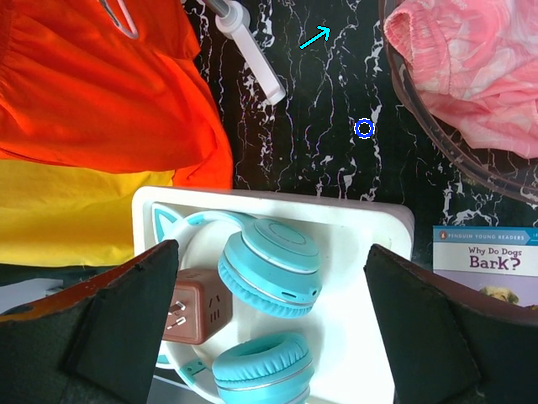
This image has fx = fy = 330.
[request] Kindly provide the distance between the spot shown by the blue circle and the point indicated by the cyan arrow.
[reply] 7.1 inches
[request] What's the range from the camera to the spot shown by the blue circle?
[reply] 20.4 inches
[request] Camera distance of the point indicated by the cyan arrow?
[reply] 21.2 inches
